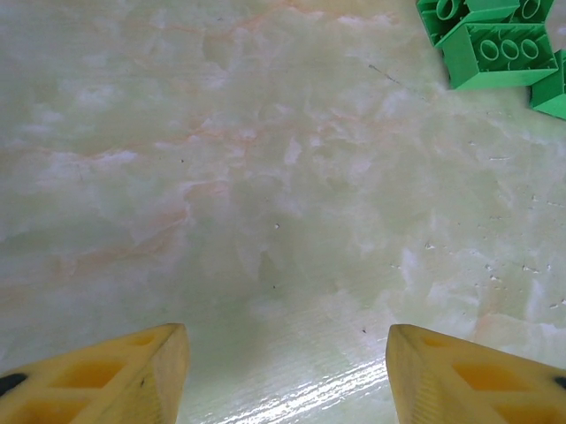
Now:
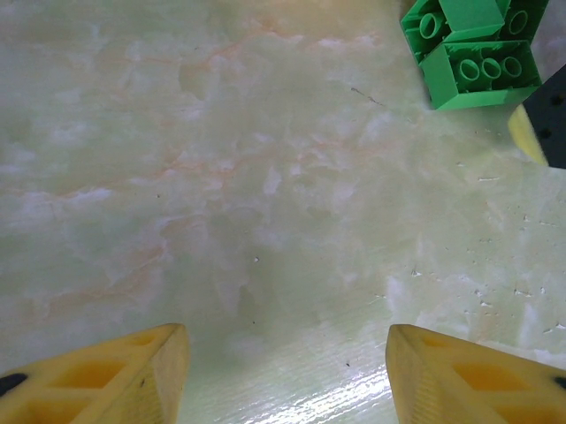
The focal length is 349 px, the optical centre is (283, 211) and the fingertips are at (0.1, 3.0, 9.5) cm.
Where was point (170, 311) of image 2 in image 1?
[193, 273]
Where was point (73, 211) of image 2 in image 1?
[99, 172]
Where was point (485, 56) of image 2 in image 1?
[503, 38]
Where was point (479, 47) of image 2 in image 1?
[498, 28]
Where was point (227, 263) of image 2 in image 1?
[249, 229]
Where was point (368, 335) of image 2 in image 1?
[383, 303]
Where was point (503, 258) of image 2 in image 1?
[512, 235]
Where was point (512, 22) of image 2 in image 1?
[525, 6]
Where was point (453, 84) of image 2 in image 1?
[474, 63]
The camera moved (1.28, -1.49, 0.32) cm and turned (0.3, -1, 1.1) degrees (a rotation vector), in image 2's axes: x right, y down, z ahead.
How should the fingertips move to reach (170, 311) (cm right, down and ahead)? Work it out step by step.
Same point in image 1: (193, 273)
Lens distortion: small
With the camera's turn undone = (193, 273) rotated by (-0.3, 1, -1.1) degrees = (201, 276)
Parallax in y = 276 − 311 = -35 px
Pixels from centre = 276 − 211 = 65 px
Depth = (focal length × move down − pixels from centre × move ahead) / parallax = (349 × (-1.49) − 65 × 0.32) / (-35) = (-520.01 − 20.8) / (-35) = -540.81 / (-35) = 15.5 cm
Right of the camera = (x − centre x) × depth / focal length = (170 − 283) × 15.5 / 349 = -5.0 cm
Down from the camera = (y − centre y) × depth / focal length = (311 − 211) × 15.5 / 349 = 4.4 cm
From the fingertips = (right, down, depth) − fingertips = (-5.0, 4.4, 15.5) − (0.1, 3.0, 9.5) = (-5.1, 1.4, 6.0) cm
Between the fingers? no
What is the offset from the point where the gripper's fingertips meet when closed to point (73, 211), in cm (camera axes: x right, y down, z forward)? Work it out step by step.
Same point in image 1: (99, 172)
Lens distortion: small
With the camera's turn undone = (99, 172) rotated by (-0.3, 1, -1.1) degrees = (106, 178)
Parallax in x = 106 − 73 = 33 px
Pixels from centre = 106 − 283 = -177 px
Depth = (focal length × move right − pixels from centre × move ahead) / parallax = (349 × 1.28 − (-177) × 0.32) / 33 = (446.72 − (-56.64)) / 33 = 503.36 / 33 = 15.3 cm
Right of the camera = (x − centre x) × depth / focal length = (73 − 283) × 15.3 / 349 = -9.2 cm
Down from the camera = (y − centre y) × depth / focal length = (211 − 211) × 15.3 / 349 = 0.0 cm
From the fingertips = (right, down, depth) − fingertips = (-9.2, 0.0, 15.3) − (0.1, 3.0, 9.5) = (-9.3, -3.0, 5.8) cm
Between the fingers? no
